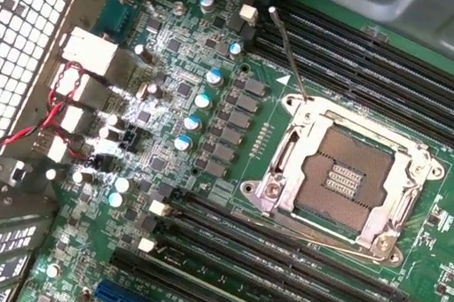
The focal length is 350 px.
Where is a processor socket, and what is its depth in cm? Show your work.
Pixel: (348, 180)
Edge pixels: (277, 149), (408, 213)
Size in pixels = sqrt((408 - 277)**2 + (213 - 149)**2) = 146 px
Real size ~ 8.4 cm
Depth = focal length * real size / size in pixels = 350 * 8.4 / 146 = 20.1 cm
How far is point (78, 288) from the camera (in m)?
0.206
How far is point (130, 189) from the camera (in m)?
0.204
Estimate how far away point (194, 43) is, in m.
0.206
